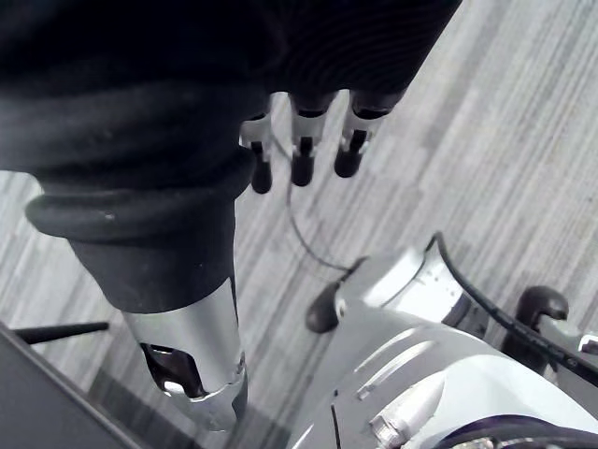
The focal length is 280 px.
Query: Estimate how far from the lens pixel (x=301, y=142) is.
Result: 15.1 centimetres
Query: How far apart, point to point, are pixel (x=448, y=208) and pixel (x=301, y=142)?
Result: 45.7 centimetres
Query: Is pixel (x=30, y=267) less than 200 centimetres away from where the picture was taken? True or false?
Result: true
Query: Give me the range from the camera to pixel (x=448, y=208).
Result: 51.2 centimetres
